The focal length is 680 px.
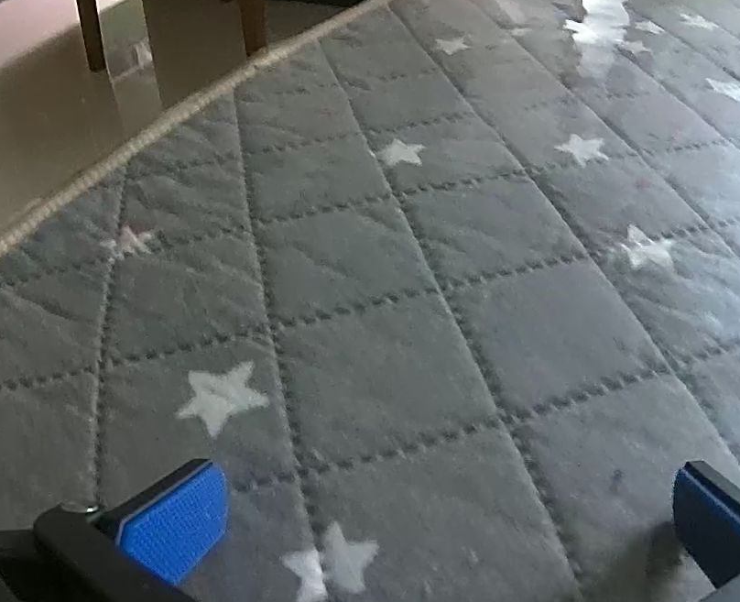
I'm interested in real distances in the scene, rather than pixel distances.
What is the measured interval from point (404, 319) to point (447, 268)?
0.030 metres

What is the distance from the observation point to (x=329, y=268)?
23.9 cm

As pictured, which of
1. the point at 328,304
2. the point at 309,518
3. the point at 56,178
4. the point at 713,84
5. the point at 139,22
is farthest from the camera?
the point at 139,22

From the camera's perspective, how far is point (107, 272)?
245mm

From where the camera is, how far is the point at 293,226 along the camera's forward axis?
258 millimetres

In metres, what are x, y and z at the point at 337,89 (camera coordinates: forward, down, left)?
(0.349, -0.111, 0.019)

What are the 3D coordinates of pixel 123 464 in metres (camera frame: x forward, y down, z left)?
(0.181, 0.045, 0.071)

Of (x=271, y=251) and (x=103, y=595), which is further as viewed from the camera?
(x=271, y=251)

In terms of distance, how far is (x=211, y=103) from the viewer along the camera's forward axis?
346 mm

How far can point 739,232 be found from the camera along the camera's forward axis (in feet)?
0.801

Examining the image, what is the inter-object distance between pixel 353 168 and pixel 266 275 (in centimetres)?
7.5

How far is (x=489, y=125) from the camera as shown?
1.028 ft

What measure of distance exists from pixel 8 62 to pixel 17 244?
2822mm

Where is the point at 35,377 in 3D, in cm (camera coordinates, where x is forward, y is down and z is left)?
(20.8, 2.5, 11.2)

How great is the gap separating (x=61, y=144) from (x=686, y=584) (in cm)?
206.5

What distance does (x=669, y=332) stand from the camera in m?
0.206

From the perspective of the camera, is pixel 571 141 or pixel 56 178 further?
pixel 56 178

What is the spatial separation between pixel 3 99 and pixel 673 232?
8.388 feet

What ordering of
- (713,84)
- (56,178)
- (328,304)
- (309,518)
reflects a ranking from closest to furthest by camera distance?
(309,518), (328,304), (713,84), (56,178)

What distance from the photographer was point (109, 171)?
0.302 meters

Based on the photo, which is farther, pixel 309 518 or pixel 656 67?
pixel 656 67

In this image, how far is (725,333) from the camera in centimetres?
20.4

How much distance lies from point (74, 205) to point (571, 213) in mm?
211
